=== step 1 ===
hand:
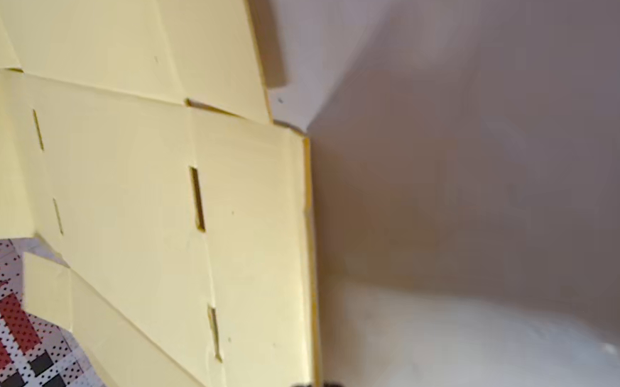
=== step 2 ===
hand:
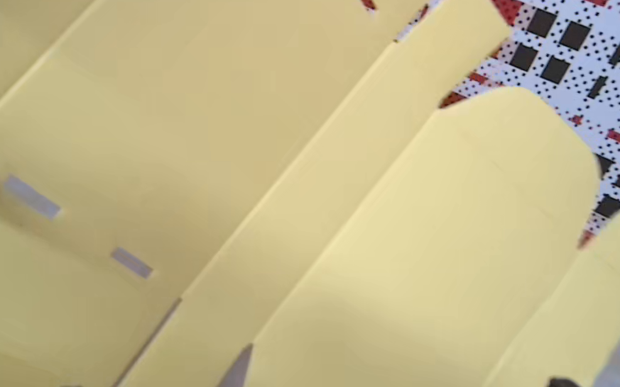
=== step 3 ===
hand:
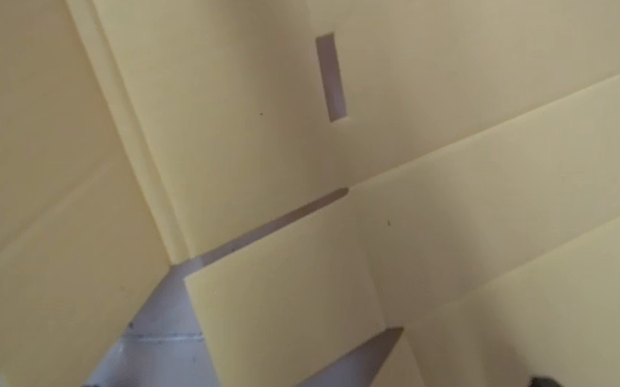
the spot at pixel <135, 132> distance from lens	9.6 cm
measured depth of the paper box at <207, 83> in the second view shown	17.8 cm
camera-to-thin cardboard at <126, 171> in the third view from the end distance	17.2 cm
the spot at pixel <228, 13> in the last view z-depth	9.4 cm
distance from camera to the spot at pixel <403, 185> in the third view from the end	9.3 cm
